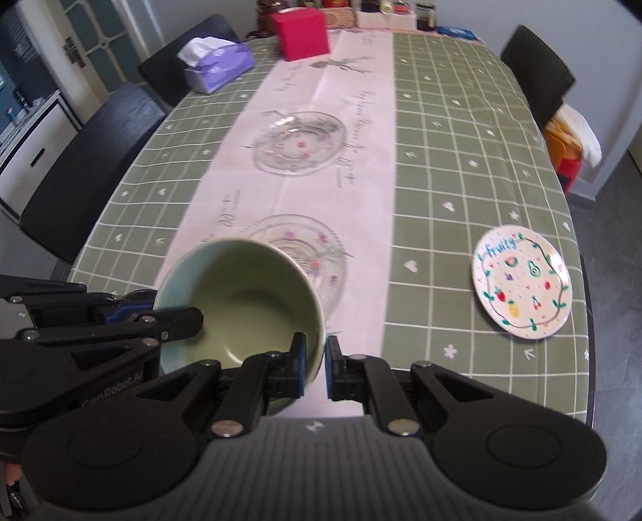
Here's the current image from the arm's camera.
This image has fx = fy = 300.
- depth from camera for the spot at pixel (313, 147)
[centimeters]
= 44.6
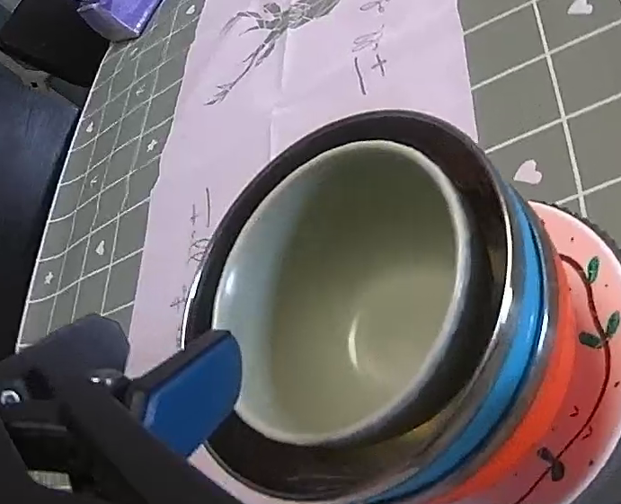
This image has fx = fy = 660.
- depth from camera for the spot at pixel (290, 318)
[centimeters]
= 23.7
